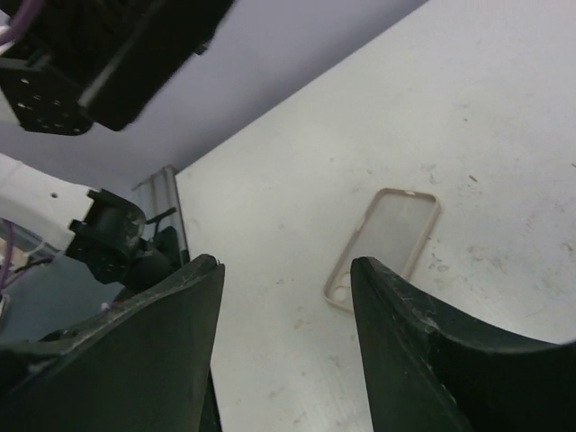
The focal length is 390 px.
Prompt: does the spot at 54,162 sit closer to the lens than the spot at 307,368 does
Write 1 for yes and 0 for no.
Response: 0

Prompt: What is the distance between the camera and the spot at 282,174? A rough figure will do. Reply in plain English.
Response: The photo places the spot at 282,174 at a depth of 577 millimetres.

Prompt: How far off is the spot at 357,271 from whoever took this picture? A rough figure will do. Reply in plain English.
Response: The spot at 357,271 lies at roughly 140 millimetres from the camera.

Prompt: distance from camera to the spot at 374,175? A rough figure will do. Reply in plain English.
Response: The spot at 374,175 has a depth from the camera of 483 millimetres.

Prompt: Along the viewing direction, how far away is the spot at 293,361? A rough figure will do. Reply in plain English.
Response: From the look of it, the spot at 293,361 is 379 millimetres from the camera.

Prompt: depth of the spot at 256,409
A rough figure will do. Reply in plain English.
Response: The distance between the lens and the spot at 256,409 is 367 millimetres.

